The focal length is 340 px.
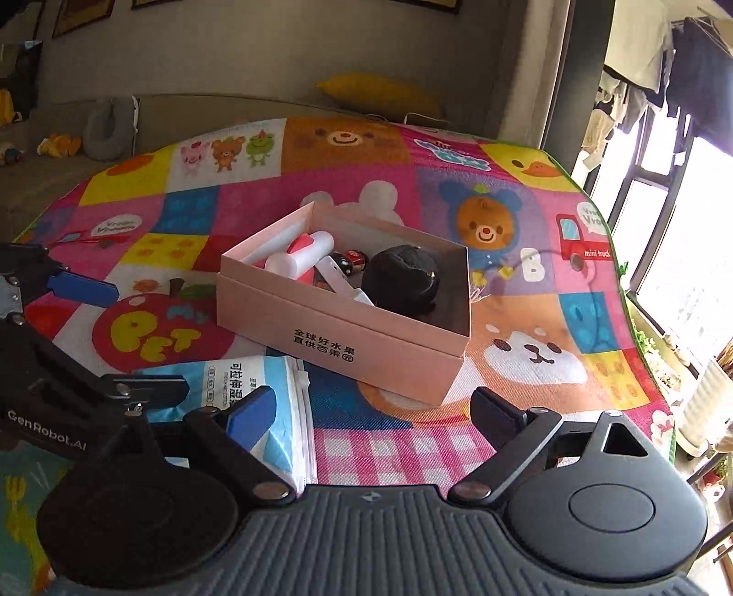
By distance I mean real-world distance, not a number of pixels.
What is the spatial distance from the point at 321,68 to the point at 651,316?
250.0 centimetres

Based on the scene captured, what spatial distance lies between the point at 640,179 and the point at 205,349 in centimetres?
329.8

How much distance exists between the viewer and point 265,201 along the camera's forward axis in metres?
0.45

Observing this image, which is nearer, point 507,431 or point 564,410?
point 507,431

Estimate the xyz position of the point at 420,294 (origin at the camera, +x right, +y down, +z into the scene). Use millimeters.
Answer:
(41, -12, 281)

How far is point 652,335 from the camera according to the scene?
166.2cm

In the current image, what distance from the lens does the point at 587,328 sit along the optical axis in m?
0.43

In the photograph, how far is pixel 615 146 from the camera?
2.38 m

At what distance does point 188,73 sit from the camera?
1.05 metres

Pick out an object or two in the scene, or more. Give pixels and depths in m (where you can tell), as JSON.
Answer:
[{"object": "yellow pillow", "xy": [376, 94], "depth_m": 0.895}, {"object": "grey neck pillow", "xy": [108, 131], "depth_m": 0.961}, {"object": "small toy car", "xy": [351, 262]}, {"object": "bright window", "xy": [678, 220]}]

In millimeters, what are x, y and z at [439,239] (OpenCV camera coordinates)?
(80, -81, 391)

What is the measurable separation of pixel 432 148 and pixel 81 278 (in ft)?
1.71

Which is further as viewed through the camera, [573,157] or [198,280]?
[573,157]

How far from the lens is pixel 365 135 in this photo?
1.622ft

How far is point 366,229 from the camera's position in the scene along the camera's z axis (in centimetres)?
40.3

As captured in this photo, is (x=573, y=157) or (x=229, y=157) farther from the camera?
(x=573, y=157)

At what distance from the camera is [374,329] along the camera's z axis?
23.9cm

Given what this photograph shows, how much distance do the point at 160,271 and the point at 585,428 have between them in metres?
0.39
